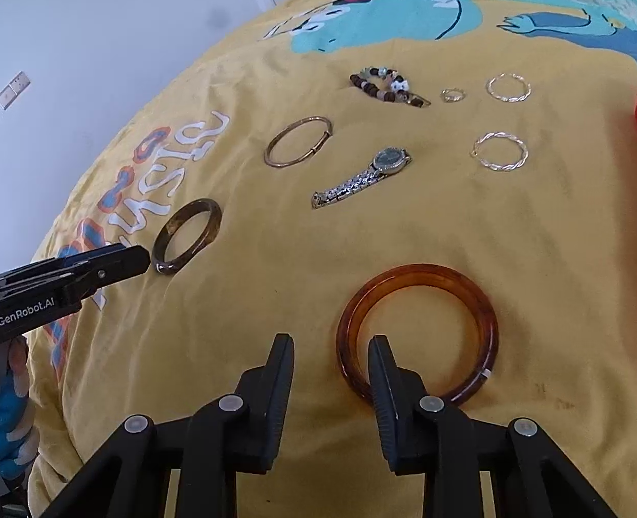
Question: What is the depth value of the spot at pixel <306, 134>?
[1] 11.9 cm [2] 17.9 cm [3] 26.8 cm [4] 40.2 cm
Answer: 3

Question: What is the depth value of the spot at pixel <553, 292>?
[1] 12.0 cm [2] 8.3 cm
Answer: 1

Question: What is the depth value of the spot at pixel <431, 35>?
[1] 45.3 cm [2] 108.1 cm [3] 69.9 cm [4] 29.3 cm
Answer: 4

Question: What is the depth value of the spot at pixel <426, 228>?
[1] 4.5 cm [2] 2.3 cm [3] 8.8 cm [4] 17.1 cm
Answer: 4

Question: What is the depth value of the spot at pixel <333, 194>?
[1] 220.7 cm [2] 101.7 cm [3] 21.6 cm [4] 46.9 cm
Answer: 3

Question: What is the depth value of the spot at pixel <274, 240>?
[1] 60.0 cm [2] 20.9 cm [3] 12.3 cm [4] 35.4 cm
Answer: 2

